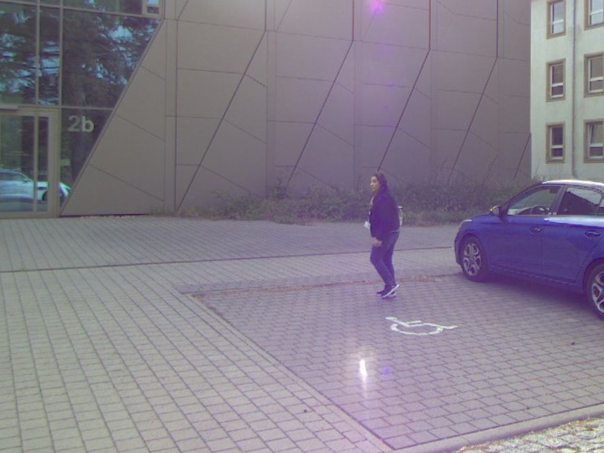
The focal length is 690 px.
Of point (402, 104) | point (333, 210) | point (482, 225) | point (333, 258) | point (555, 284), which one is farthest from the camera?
point (402, 104)

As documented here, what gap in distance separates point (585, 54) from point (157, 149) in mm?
26611

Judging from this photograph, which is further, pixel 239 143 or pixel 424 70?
pixel 424 70

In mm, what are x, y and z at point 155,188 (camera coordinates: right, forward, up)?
(-3711, 18349, 964)

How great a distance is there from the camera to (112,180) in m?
17.9

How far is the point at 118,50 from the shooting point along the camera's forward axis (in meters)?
39.1

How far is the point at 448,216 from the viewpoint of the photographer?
56.9 feet

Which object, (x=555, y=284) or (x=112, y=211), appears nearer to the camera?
(x=555, y=284)

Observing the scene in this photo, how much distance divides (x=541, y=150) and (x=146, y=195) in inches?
1080

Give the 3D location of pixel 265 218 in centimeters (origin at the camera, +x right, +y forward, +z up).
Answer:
(-79, 1620, 19)

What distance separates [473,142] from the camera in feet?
73.2

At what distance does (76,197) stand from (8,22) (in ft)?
82.7

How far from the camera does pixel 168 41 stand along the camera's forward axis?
715 inches

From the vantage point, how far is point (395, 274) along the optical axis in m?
8.44

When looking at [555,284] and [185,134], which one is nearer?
[555,284]

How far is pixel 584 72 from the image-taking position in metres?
35.6

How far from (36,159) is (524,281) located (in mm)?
12532

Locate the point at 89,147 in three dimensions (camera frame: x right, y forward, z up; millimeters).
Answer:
(-5158, 17632, 1916)

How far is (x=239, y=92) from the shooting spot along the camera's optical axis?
19000mm

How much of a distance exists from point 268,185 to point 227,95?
2.62 metres

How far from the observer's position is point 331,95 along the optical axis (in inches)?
790

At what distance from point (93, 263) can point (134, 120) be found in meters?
8.50

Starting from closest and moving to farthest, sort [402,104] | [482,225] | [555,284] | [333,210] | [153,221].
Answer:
[555,284] → [482,225] → [153,221] → [333,210] → [402,104]
